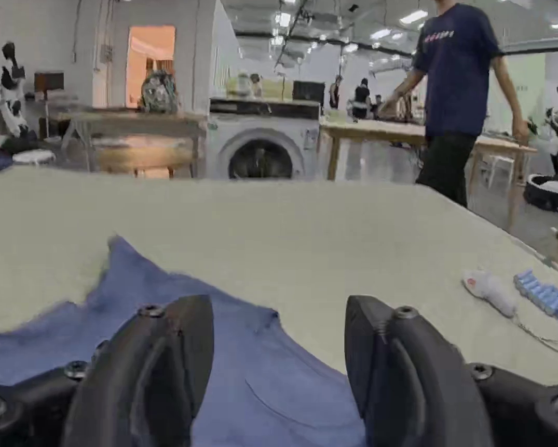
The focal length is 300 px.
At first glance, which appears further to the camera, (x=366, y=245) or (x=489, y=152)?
(x=489, y=152)

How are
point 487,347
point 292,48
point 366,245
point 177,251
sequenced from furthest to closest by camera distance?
1. point 292,48
2. point 366,245
3. point 177,251
4. point 487,347

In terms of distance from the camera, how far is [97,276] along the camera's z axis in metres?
0.447

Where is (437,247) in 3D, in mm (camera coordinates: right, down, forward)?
(370, 67, 632)

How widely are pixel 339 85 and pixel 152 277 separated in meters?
8.247

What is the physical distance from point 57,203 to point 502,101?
6.079 metres

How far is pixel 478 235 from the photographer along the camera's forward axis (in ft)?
2.262

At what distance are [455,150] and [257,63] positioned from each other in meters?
7.953

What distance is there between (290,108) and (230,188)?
2.312 feet

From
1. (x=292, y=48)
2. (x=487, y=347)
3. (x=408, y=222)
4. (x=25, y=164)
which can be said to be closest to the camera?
(x=487, y=347)

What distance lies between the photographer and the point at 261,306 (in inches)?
16.12

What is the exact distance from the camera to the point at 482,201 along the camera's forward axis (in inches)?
113.98

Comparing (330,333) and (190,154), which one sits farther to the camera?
(190,154)

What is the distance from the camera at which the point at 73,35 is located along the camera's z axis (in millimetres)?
4241

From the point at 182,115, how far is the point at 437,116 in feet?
4.605

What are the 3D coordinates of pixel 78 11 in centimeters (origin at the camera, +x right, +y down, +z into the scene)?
(-424.4, -415.5, 404.3)

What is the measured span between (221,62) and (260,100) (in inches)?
254.41

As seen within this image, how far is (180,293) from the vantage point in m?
0.429

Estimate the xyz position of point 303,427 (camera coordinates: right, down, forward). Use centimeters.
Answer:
(2.5, 21.5, 26.6)

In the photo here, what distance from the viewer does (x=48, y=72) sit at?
3767 millimetres

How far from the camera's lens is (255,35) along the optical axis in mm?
7582

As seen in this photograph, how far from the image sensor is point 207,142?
1.464 m
